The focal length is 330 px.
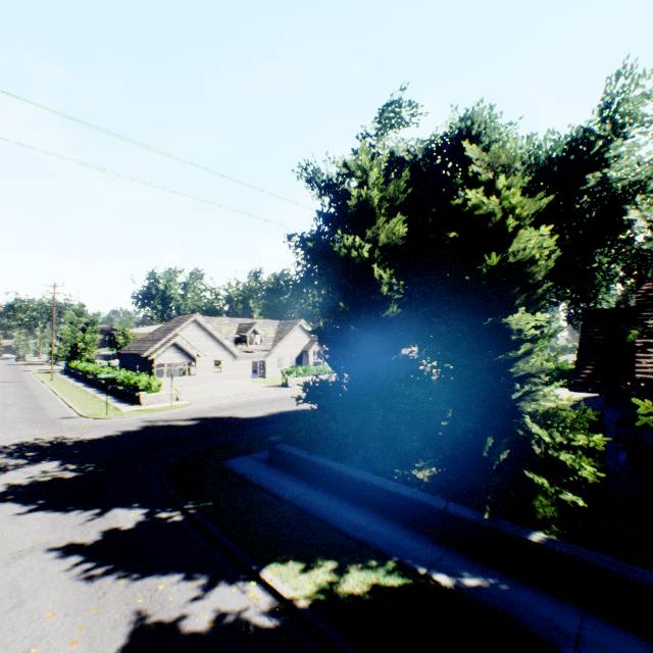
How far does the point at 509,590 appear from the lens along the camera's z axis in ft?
18.5

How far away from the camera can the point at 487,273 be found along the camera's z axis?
712cm

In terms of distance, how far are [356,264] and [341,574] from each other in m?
7.61

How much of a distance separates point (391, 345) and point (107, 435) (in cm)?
1464

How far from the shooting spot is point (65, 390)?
102 ft

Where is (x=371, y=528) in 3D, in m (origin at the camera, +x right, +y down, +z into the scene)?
(1.05, 4.67, 7.57)

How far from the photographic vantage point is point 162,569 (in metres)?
6.39

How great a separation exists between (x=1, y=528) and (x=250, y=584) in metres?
6.71

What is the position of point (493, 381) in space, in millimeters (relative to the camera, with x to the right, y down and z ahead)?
(3684, 1206, 7211)

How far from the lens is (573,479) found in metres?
6.77

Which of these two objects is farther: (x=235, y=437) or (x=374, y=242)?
(x=235, y=437)

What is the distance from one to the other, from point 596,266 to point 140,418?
24.1 meters

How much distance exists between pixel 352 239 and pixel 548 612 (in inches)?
375

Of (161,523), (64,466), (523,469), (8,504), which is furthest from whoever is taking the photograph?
(64,466)

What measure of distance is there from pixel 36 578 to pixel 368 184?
12538mm

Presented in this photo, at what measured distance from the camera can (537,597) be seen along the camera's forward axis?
548 cm

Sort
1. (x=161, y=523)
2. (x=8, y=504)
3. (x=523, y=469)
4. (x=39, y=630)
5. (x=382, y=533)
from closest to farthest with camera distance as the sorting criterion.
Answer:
(x=39, y=630)
(x=523, y=469)
(x=382, y=533)
(x=161, y=523)
(x=8, y=504)

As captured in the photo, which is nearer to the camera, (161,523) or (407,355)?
(161,523)

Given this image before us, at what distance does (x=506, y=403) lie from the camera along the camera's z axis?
7.30 m

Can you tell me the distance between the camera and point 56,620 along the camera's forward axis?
5.21 m

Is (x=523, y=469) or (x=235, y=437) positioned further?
(x=235, y=437)

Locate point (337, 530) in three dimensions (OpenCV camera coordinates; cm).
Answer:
(25, 467, 749)

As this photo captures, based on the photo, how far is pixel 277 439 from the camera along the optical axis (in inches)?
457
